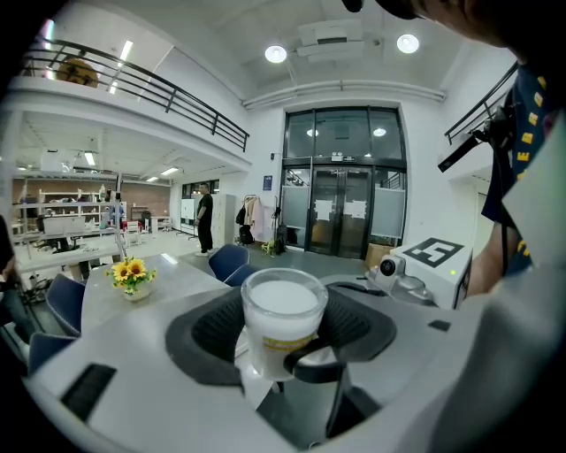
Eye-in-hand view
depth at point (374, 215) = 309 cm
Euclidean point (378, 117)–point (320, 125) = 182 cm
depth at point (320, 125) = 349 cm
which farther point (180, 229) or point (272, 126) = point (180, 229)
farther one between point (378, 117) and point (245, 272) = point (378, 117)
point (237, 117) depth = 349 cm
